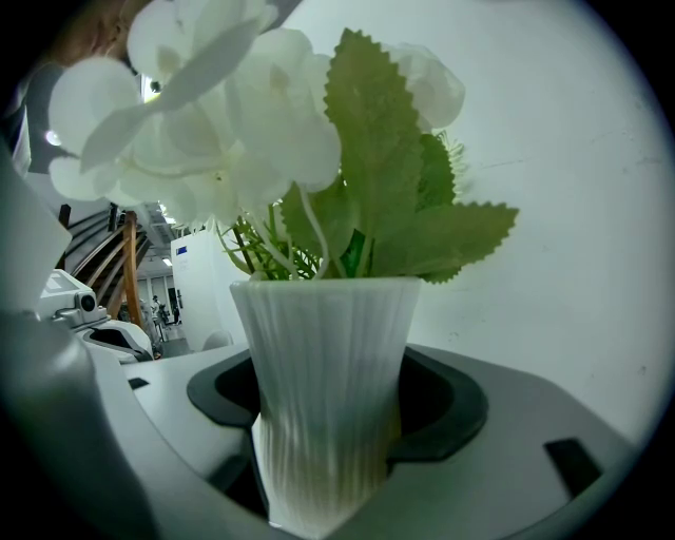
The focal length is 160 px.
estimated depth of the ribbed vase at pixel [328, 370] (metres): 0.068
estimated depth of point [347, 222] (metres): 0.082
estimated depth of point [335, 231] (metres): 0.084
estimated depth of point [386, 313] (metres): 0.068
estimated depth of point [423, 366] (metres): 0.072
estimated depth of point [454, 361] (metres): 0.072
